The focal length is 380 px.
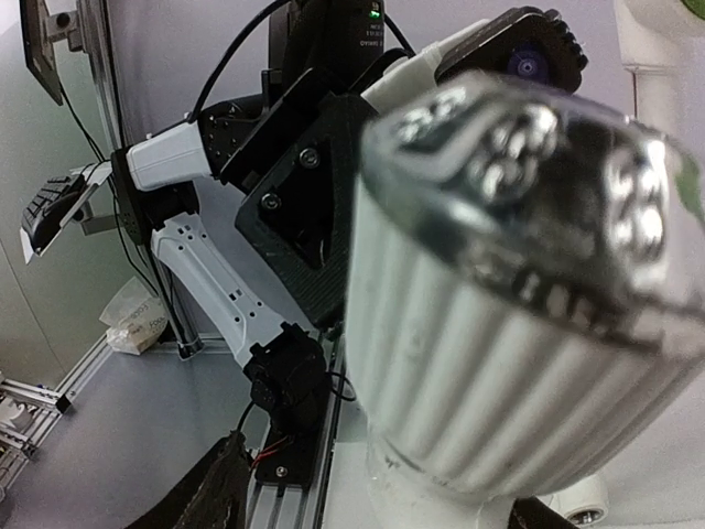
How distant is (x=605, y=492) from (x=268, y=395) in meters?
0.335

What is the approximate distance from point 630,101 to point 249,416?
72.2 centimetres

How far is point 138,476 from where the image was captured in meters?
0.422

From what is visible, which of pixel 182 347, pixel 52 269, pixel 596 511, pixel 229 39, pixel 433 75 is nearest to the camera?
pixel 433 75

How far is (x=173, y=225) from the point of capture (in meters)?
0.418

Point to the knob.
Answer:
(507, 320)

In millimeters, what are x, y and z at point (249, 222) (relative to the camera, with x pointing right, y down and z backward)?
(-33, -15, -131)

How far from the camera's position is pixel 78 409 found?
545 millimetres

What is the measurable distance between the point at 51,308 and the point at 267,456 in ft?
4.421

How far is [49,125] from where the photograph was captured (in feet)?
2.839

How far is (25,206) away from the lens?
39.81 inches

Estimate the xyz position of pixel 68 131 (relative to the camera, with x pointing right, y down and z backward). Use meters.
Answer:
(-0.811, -0.392, -0.868)

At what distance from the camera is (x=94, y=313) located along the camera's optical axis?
3.881ft

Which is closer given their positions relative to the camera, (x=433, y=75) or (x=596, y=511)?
(x=433, y=75)

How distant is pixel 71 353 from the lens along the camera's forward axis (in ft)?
4.340

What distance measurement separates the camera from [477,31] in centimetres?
11.6

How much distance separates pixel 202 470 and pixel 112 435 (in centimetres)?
58.6

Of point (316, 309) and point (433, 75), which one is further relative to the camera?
point (433, 75)
